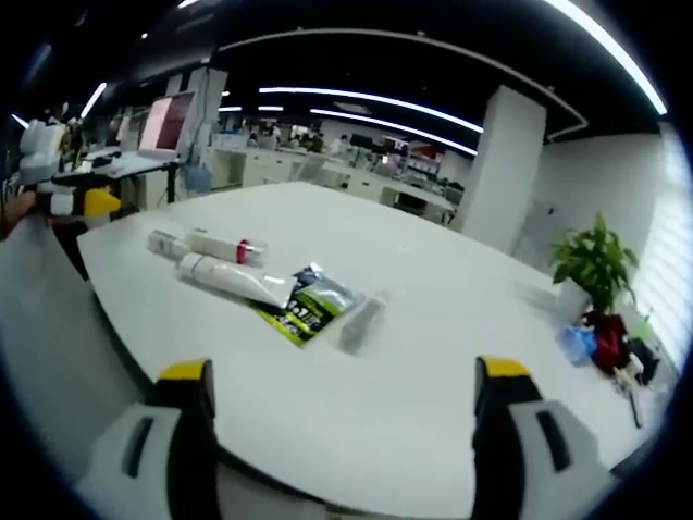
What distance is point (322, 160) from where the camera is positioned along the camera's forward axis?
2122 millimetres

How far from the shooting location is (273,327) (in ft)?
0.87

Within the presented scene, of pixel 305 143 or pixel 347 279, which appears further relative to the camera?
pixel 305 143

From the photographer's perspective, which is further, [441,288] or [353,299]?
[441,288]

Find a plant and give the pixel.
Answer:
(592, 265)

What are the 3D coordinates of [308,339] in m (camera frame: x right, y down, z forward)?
(-0.046, 0.097, 0.263)

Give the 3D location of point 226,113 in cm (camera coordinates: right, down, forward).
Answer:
(-285.6, -350.3, 406.8)

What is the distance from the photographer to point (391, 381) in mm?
233

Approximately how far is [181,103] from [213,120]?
425.1 centimetres

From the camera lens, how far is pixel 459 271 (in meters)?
0.59

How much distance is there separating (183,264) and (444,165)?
5.44 metres

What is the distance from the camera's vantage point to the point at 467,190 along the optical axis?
2665 millimetres

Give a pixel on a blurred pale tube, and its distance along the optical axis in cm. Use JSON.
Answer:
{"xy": [363, 320], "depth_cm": 27.9}

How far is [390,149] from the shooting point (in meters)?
4.62

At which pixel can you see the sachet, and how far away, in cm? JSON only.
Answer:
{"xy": [306, 304], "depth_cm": 31.6}

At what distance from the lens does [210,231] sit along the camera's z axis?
45.3cm

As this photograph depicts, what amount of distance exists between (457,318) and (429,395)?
0.20m

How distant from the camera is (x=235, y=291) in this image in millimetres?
289

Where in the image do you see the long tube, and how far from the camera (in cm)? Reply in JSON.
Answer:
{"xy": [233, 279], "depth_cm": 29.1}

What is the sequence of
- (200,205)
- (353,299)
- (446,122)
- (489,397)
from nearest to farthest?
(489,397)
(353,299)
(200,205)
(446,122)
